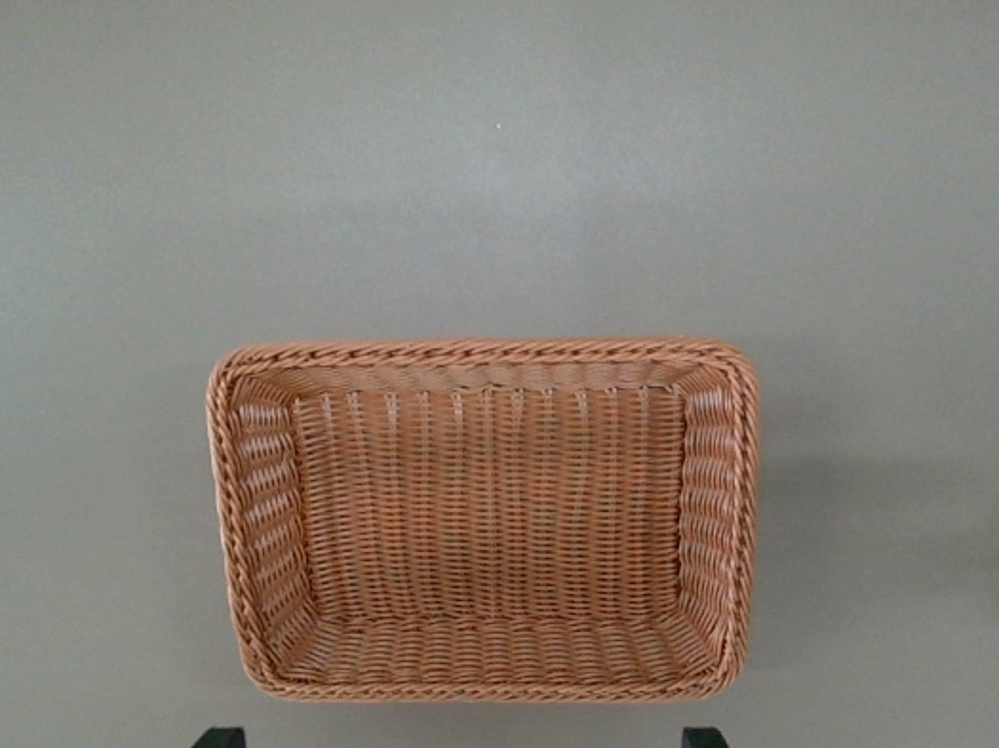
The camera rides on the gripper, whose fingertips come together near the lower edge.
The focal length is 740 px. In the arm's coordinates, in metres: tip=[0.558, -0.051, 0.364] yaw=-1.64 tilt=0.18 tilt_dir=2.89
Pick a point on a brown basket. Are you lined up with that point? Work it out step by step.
Brown basket: pixel (478, 354)
Going straight down, the gripper lands at: (513, 418)
Gap right in the image: about -0.018 m
Gap up in the image: about 0.050 m
Image right, in the arm's axes = (cos(yaw), sin(yaw)) = (cos(-1.64), sin(-1.64)) = (-0.069, -0.998)
Image up, in the arm's axes = (-sin(yaw), cos(yaw)) = (0.998, -0.069)
Move = gap right * image right + gap up * image up = -0.018 * (-0.069, -0.998) + 0.050 * (0.998, -0.069) = (0.051, 0.015) m
New position = tip + move = (0.558, -0.051) + (0.051, 0.015) = (0.609, -0.036) m
Distance to move = sqrt(0.051^2 + 0.015^2) = 0.053 m
Lined up (within 0.02 m)? 0.053 >= 0.02, so no
